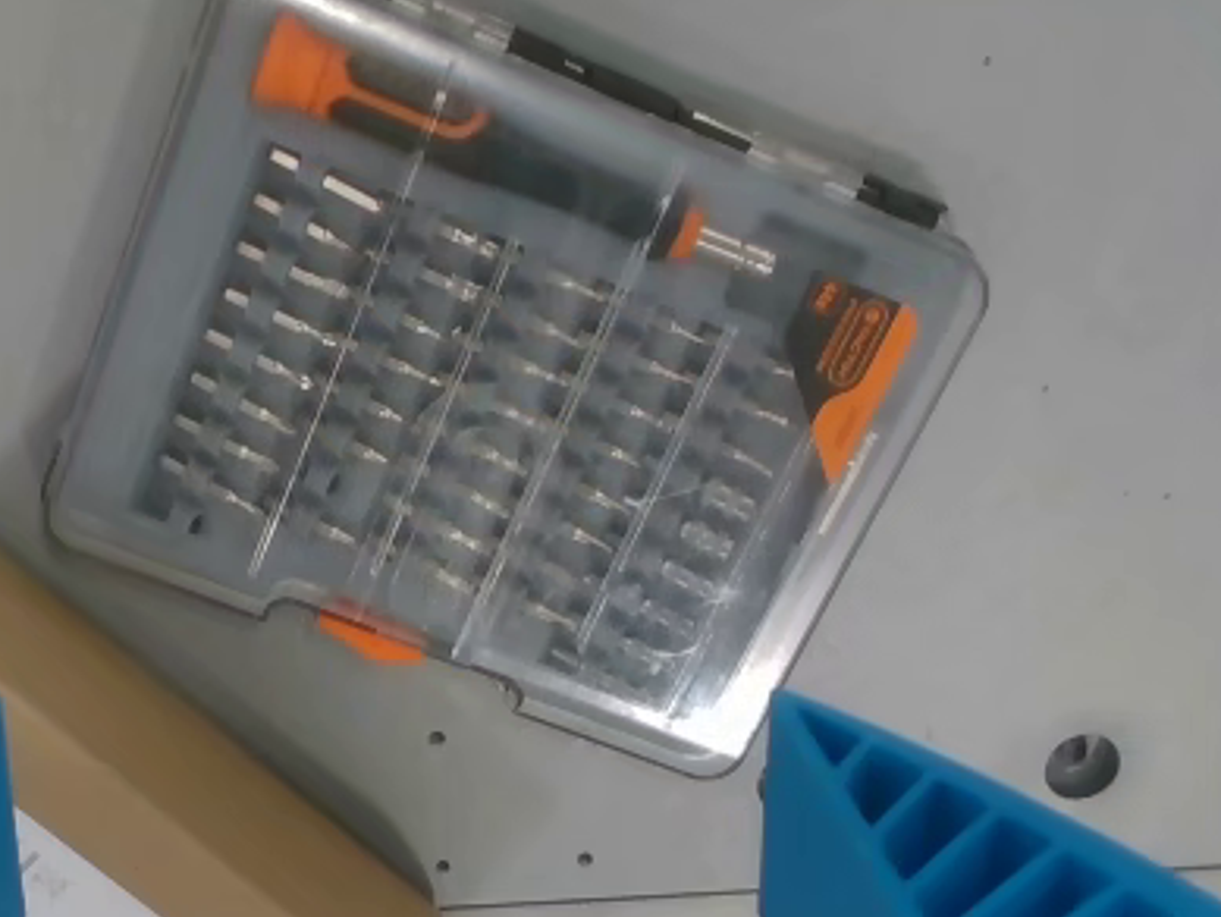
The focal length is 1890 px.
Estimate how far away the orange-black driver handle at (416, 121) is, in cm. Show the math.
Actual span ≈ 9.7 cm
Opposite edges: (264, 54), (694, 245)
Span in the image = √((694 - 264)² + (245 - 54)²) = 471 px
Distance from the camera = focal length · actual span / span in the image = 1890 · 9.7 / 471 = 38.9 cm
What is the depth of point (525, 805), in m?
0.47
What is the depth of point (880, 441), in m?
0.41
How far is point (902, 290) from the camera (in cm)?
39.9
